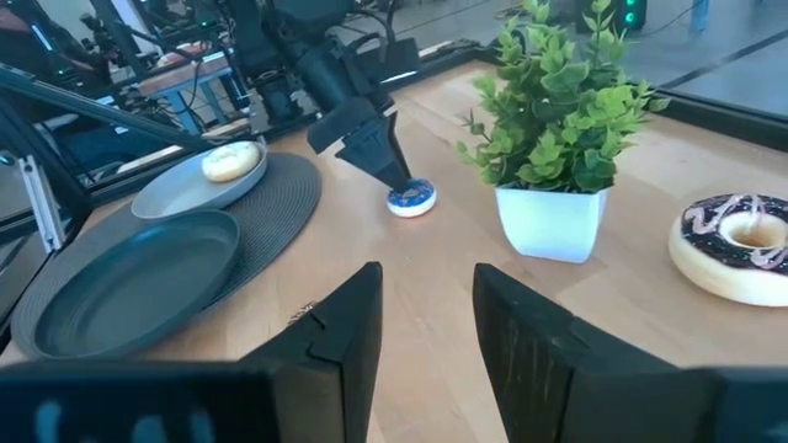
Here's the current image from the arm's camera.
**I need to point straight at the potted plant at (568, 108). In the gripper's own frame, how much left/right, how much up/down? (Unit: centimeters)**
right: 8.6 centimeters / up: 3.6 centimeters

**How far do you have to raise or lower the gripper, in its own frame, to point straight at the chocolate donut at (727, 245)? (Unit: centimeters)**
down: 3.9 centimeters

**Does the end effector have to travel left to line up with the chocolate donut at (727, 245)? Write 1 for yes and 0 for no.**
0

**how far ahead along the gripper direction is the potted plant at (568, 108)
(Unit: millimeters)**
roughly 133 millimeters

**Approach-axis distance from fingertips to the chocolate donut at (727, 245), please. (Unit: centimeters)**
roughly 11.6 centimeters

